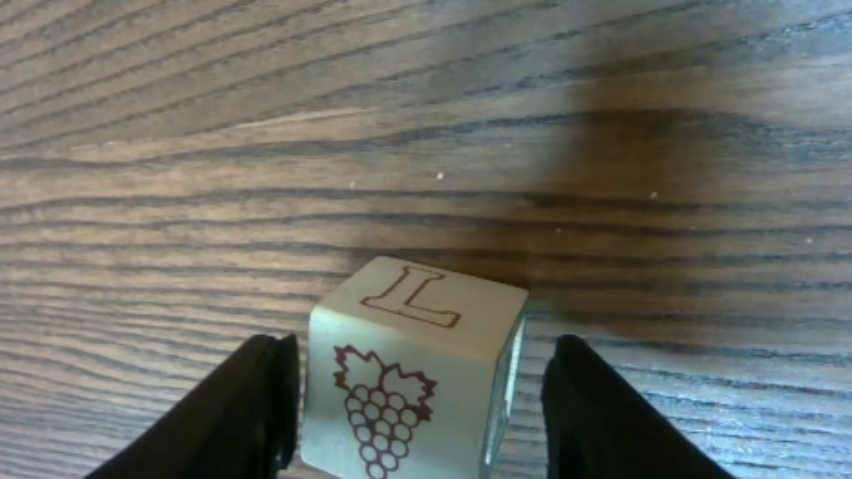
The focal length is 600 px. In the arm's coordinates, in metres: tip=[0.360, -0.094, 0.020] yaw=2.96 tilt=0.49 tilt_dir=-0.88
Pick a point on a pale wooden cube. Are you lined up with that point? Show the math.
Pale wooden cube: at (417, 326)
Going straight down, the gripper lands at: (394, 371)
Error right in the image ≈ 0.003 m
Error up in the image ≈ 0.008 m
Image right, in the arm's axes = (cos(yaw), sin(yaw)) = (cos(2.96), sin(2.96)) = (-0.984, 0.181)
Image up, in the arm's axes = (-sin(yaw), cos(yaw)) = (-0.181, -0.984)
Move = error right × image right + error up × image up = 0.003 × (-0.984, 0.181) + 0.008 × (-0.181, -0.984) = (-0.004, -0.007) m
Goal = tip + move = (0.360, -0.094) + (-0.004, -0.007) = (0.356, -0.101) m
Distance to move = √((-0.004)² + (-0.007)²) = 0.008 m
Lined up (within 0.02 m)? 0.008 < 0.02, so yes
